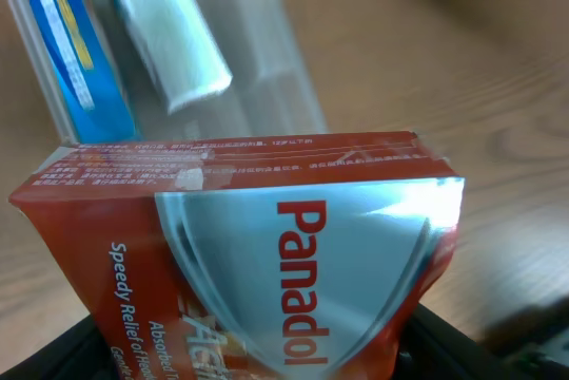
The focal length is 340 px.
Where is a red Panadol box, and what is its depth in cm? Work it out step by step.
Location: (252, 251)
Endpoints: (60, 266), (451, 253)
Apparent size = √((451 − 60)² + (266 − 253)²) = 391 px
Actual size ≈ 7.0 cm
Depth = focal length × actual size ÷ apparent size = 340 × 7.0 ÷ 391 = 6.1 cm
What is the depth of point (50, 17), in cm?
15.2
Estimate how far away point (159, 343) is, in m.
0.069
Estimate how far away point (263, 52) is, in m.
0.296
